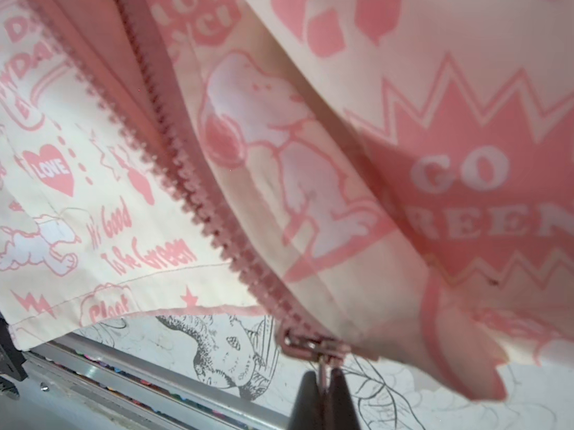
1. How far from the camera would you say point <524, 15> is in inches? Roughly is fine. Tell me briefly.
I'd say 2 in.
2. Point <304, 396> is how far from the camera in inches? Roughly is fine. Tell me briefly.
It's about 3 in away.
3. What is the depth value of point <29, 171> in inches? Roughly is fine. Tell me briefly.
It's about 6 in away.
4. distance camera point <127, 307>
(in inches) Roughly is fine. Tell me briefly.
It's about 7 in away.
